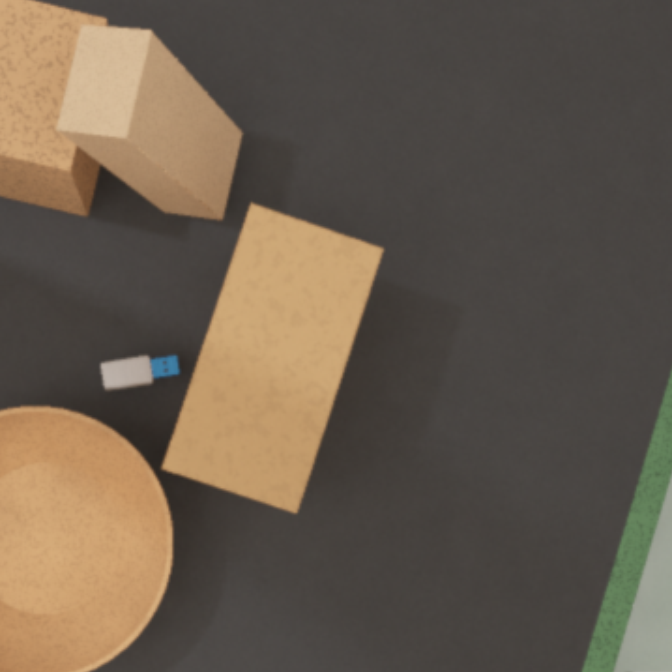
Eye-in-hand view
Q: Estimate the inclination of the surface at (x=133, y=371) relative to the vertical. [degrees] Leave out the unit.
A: 90
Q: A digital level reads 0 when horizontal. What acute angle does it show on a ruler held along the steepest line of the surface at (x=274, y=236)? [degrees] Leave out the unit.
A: 0
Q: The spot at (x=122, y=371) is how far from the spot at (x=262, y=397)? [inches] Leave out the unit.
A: 3
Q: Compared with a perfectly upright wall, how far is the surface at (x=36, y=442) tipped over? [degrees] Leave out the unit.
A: 37
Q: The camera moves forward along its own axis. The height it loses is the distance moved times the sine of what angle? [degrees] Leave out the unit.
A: 80
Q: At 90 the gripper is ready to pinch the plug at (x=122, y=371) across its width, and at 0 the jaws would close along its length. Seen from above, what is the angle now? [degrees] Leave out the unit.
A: 9
